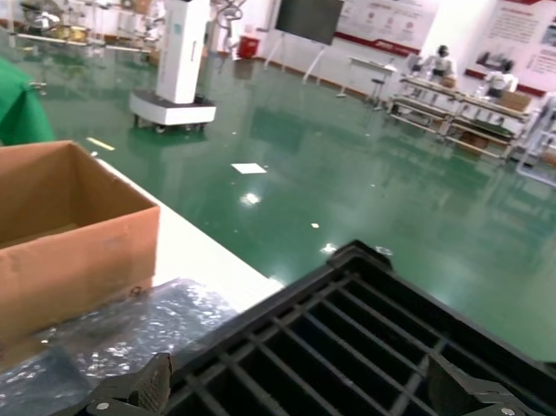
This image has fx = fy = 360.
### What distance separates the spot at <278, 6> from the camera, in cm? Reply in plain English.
The range from the camera to the spot at <278, 6> is 811.5 cm.

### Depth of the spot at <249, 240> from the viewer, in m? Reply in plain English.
The spot at <249, 240> has a depth from the camera of 2.133 m.

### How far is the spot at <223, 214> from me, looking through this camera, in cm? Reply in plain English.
The spot at <223, 214> appears at a camera distance of 232.7 cm.

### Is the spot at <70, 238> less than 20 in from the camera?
Yes.

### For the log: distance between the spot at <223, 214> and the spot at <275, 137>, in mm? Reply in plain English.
The vector from the spot at <223, 214> to the spot at <275, 137> has a length of 1999 mm.

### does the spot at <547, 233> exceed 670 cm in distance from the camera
No.

